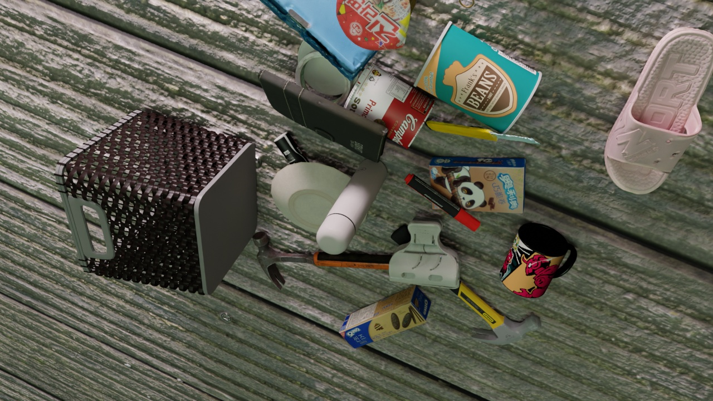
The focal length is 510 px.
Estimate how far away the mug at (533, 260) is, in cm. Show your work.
Edge pixels: (553, 229), (523, 297)
Real size parallel to the image plane ~ 12.6 cm
Size in pixels = sqrt((553 - 523)**2 + (297 - 229)**2) = 74 px
Depth = focal length * real size / size in pixels = 510 * 12.6 / 74 = 86.8 cm
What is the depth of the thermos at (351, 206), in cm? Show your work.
Edge pixels: (379, 161), (326, 252)
Real size parallel to the image plane ~ 17.1 cm
Size in pixels = sqrt((379 - 326)**2 + (252 - 161)**2) = 105 px
Depth = focal length * real size / size in pixels = 510 * 17.1 / 105 = 83.1 cm
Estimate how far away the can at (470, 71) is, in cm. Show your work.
Edge pixels: (430, 53), (526, 107)
Real size parallel to the image plane ~ 15.5 cm
Size in pixels = sqrt((526 - 430)**2 + (107 - 53)**2) = 110 px
Depth = focal length * real size / size in pixels = 510 * 15.5 / 110 = 71.9 cm
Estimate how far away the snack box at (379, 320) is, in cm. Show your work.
Edge pixels: (343, 337), (429, 299)
Real size parallel to the image plane ~ 19.8 cm
Size in pixels = sqrt((429 - 343)**2 + (337 - 299)**2) = 94 px
Depth = focal length * real size / size in pixels = 510 * 19.8 / 94 = 107.4 cm
